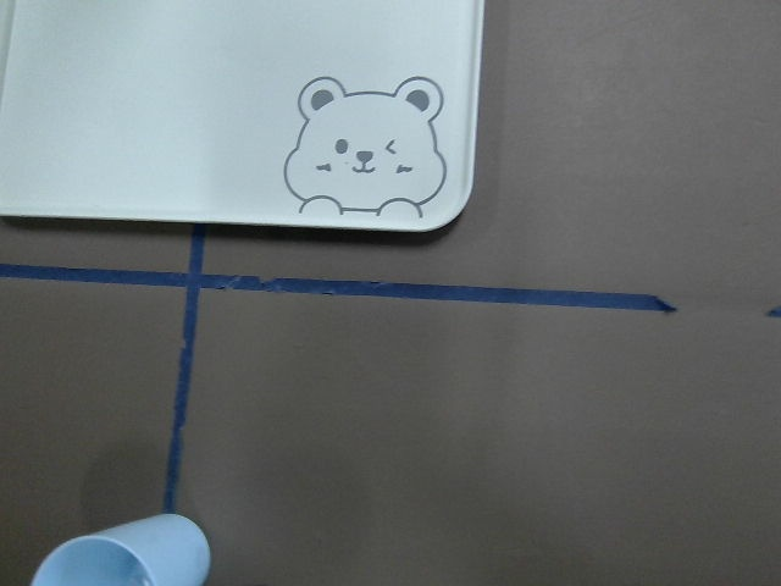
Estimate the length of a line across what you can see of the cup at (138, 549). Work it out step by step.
Physical span ≈ 9.3 cm
Edge pixels: (54, 549), (208, 549)
Span in the image = 208 - 54 = 154 px
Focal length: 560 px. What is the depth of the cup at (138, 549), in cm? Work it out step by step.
Distance from the camera = focal length · physical span / span in the image = 560 · 9.3 / 154 = 33.8 cm
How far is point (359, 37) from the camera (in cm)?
40.0
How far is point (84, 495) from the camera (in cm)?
39.2
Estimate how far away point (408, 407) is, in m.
0.370
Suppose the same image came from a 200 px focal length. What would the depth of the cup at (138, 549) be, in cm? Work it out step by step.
Distance from the camera = focal length · physical span / span in the image = 200 · 9.3 / 154 = 12.1 cm
